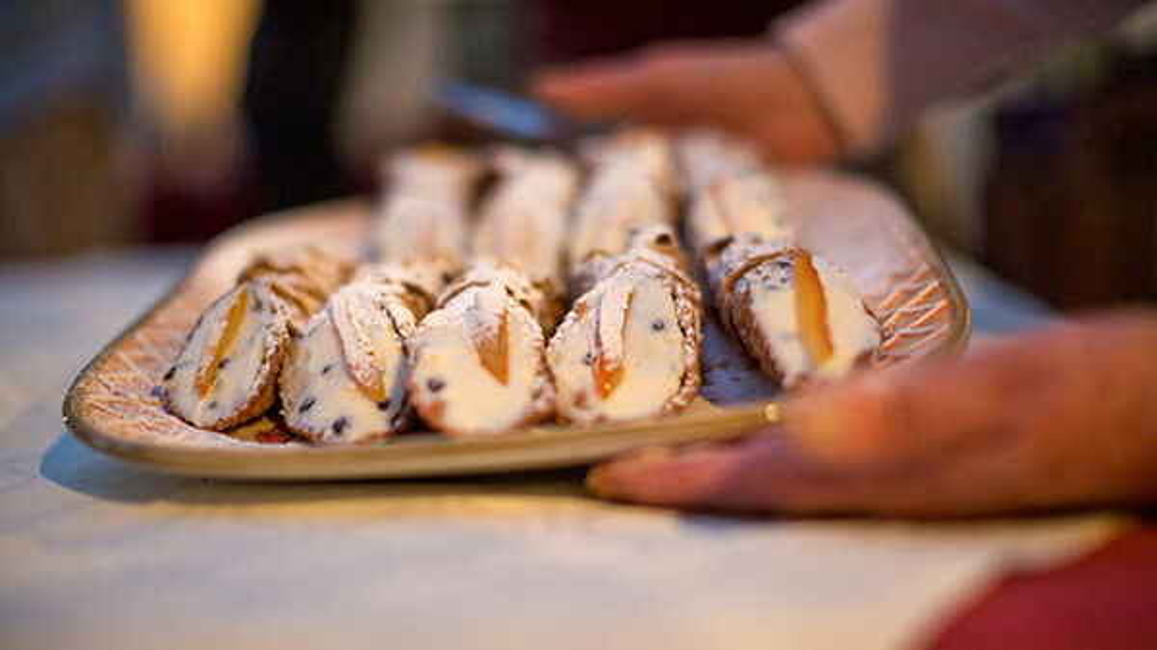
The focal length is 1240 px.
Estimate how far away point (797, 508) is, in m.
0.318
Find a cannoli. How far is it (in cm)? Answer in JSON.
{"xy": [631, 336], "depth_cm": 37.6}
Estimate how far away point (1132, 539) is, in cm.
30.4
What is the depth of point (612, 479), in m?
0.341
